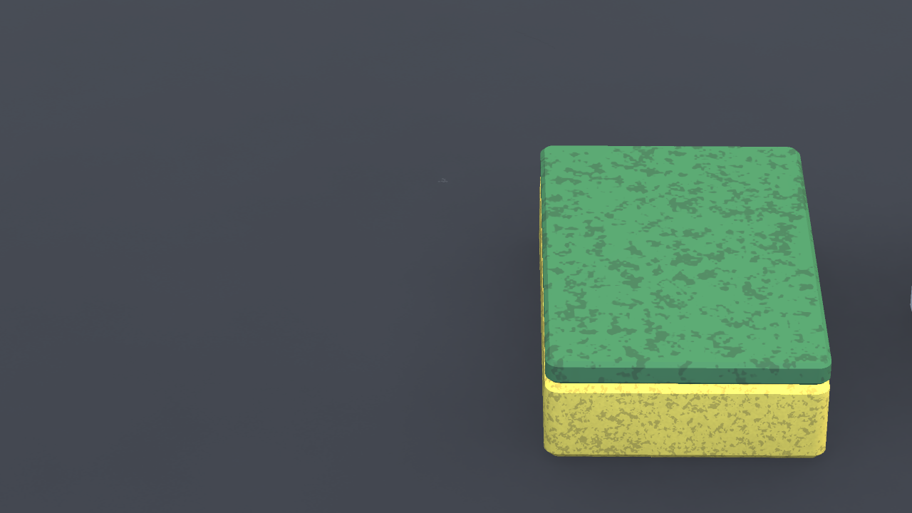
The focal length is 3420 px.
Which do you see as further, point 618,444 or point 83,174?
point 83,174

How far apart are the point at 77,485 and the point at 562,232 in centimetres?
13.4

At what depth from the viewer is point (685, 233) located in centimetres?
82.4

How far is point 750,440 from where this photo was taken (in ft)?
2.579

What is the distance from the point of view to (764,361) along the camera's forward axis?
0.776 m

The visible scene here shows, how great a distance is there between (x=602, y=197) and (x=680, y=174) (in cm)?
2.3

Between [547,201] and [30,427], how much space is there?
0.453 ft

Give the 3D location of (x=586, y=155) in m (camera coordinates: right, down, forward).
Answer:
(0.033, -0.025, 0.856)

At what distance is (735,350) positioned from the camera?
78.0 cm

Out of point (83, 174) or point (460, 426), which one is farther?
point (83, 174)

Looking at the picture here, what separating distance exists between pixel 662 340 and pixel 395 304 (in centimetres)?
8.9

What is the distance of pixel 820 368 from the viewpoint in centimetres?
77.6

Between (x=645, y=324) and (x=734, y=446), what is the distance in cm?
3.5

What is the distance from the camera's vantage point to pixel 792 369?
776 millimetres

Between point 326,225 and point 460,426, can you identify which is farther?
point 326,225

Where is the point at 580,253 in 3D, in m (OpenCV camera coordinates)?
(0.030, -0.001, 0.816)

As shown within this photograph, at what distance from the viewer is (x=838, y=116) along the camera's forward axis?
928mm

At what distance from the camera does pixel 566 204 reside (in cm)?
83.5

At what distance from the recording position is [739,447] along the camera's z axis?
78.7 centimetres

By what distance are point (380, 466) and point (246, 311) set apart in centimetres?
7.5

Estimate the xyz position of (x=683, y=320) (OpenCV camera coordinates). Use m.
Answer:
(0.053, 0.015, 0.791)
